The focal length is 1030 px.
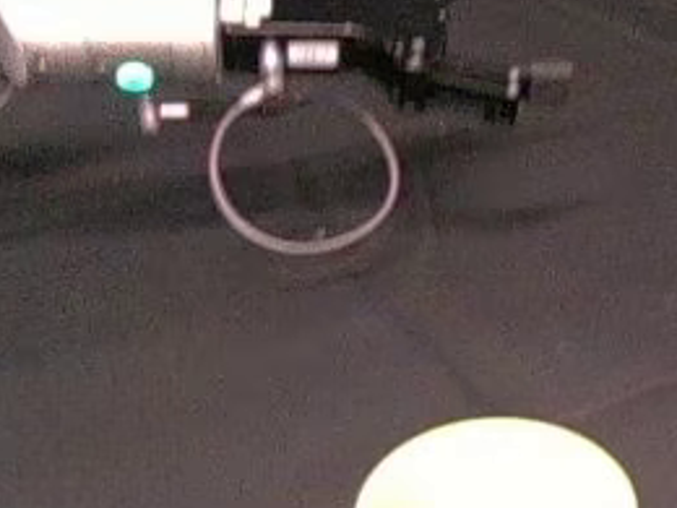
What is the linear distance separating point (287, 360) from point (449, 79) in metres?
0.135

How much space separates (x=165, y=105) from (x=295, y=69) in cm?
7.6

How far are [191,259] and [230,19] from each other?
118 millimetres

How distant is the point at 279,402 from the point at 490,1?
20.65 inches

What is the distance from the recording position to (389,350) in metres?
0.426

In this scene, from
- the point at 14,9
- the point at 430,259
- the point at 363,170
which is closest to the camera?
the point at 14,9

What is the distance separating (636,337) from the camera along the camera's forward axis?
0.416 m

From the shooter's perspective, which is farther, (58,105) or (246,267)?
(58,105)

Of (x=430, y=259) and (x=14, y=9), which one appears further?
(x=430, y=259)

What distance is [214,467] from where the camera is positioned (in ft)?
1.230

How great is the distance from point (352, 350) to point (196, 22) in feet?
0.481

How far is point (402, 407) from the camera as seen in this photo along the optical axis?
393mm

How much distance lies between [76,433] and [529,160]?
0.292m

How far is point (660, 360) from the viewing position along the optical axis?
400 mm

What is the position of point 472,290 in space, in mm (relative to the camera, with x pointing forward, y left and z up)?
(460, -61, -16)

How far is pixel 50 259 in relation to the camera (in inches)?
20.53

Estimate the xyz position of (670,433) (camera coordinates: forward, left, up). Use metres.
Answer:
(0.361, -0.122, -0.066)

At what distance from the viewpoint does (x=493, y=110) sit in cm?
44.1

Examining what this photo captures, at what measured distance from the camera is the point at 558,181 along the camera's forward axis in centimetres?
54.8

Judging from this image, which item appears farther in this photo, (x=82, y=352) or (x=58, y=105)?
(x=58, y=105)

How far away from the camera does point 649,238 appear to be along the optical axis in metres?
0.486

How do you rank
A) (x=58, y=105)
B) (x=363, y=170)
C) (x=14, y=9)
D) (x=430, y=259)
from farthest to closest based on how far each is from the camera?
(x=58, y=105) → (x=363, y=170) → (x=430, y=259) → (x=14, y=9)

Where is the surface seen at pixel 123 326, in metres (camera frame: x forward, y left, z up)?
(0.462, 0.090, -0.032)
